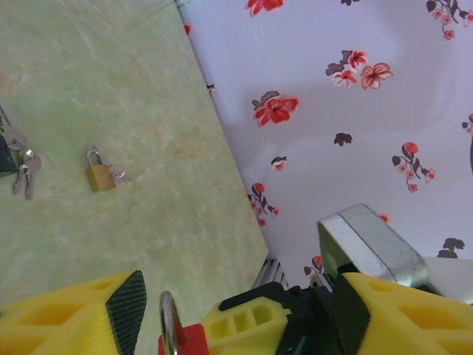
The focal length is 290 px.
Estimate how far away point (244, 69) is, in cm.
75.0
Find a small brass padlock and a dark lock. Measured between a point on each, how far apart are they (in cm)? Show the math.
Small brass padlock: at (100, 179), depth ≈ 28.1 cm
Dark lock: at (9, 168), depth ≈ 20.0 cm
Difference in the image plane ≈ 2.7 cm
Depth difference = 28.1 - 20.0 = 8.1 cm
Total distance = √(difference in the image plane² + depth difference²) = √(2.7² + 8.1²) = 8.5 cm
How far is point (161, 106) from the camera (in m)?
0.466
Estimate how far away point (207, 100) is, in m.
0.693
